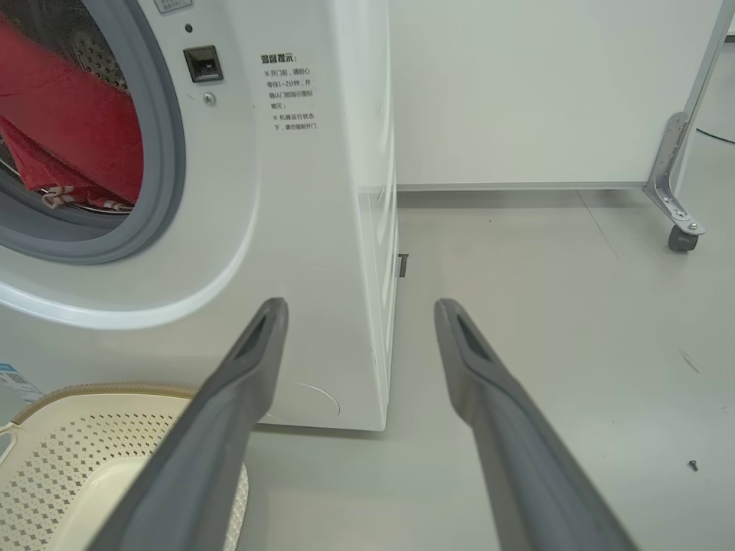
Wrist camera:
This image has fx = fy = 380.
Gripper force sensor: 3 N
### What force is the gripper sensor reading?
The gripper force sensor reads 3 N.

### Which one's nearer, the spot at (175,357) or the washing machine at (315,191)?
The washing machine at (315,191).

### which one is more distant the spot at (148,182) or the spot at (288,24)
The spot at (148,182) is further.

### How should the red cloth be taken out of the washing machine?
Grip a good fold of the cloth and pull it out slowly so it doesn't snag on the rim.

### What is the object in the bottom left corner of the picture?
It is a cream-coloured basket with small holes in its sides.

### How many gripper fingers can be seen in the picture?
There are two gripper fingers.

